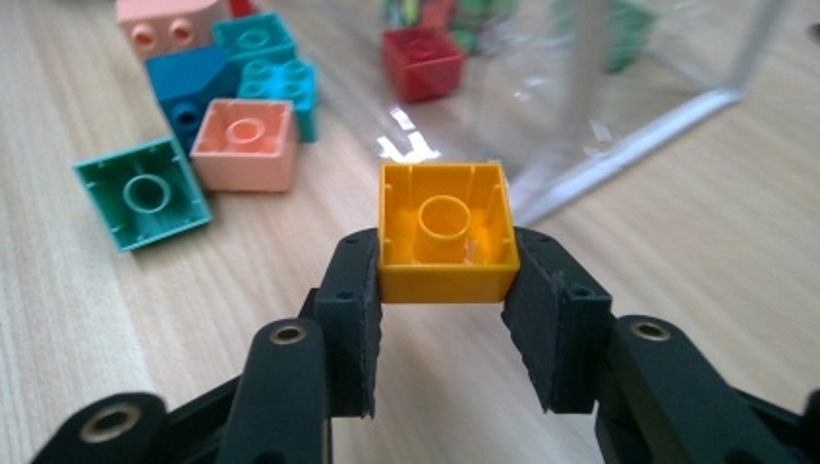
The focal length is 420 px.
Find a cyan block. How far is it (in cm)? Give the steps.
Pixel: (138, 180)
Opposite edges: (127, 151), (159, 238)
Span in pixels = sqrt((159 - 127)^2 + (238 - 151)^2) = 93 px
Physical span ≈ 3.2 cm
Depth = focal length * physical span / span in pixels = 420 * 3.2 / 93 = 14.5 cm
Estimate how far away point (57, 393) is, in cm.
12.5
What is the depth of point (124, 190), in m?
0.142
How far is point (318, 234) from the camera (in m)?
0.163
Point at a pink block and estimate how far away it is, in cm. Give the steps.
Pixel: (242, 153)
Opposite edges: (244, 101), (244, 190)
Span in pixels = 190 - 101 = 89 px
Physical span ≈ 3.5 cm
Depth = focal length * physical span / span in pixels = 420 * 3.5 / 89 = 16.5 cm
